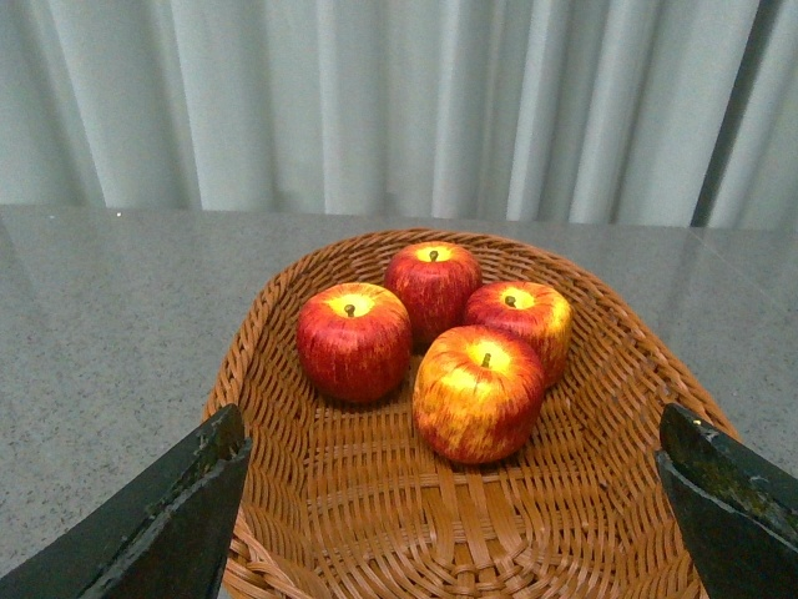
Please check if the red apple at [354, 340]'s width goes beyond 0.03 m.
Yes.

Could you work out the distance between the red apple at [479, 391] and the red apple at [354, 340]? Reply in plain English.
Straight line: 0.08 m.

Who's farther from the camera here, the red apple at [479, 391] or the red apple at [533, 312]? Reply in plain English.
Farther: the red apple at [533, 312]

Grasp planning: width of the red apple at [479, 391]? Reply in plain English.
About 0.07 m across.

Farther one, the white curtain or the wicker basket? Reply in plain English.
The white curtain is further.

